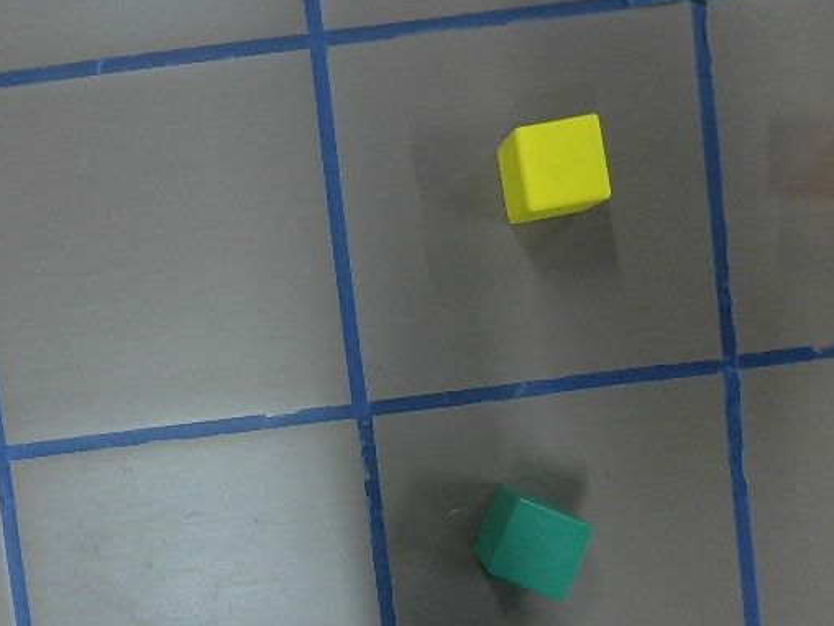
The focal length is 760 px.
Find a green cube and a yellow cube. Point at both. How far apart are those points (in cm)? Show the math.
Green cube: at (534, 543), depth ≈ 45.1 cm
Yellow cube: at (554, 166), depth ≈ 44.3 cm
Gap across the image ≈ 22.1 cm
Depth gap = 45.1 - 44.3 = 0.8 cm
Distance = sqrt(gap across the image^2 + depth gap^2) = sqrt(22.1^2 + 0.8^2) = 22.1 cm
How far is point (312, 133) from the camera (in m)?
0.491
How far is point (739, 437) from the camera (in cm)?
50.0
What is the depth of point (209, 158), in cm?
49.1
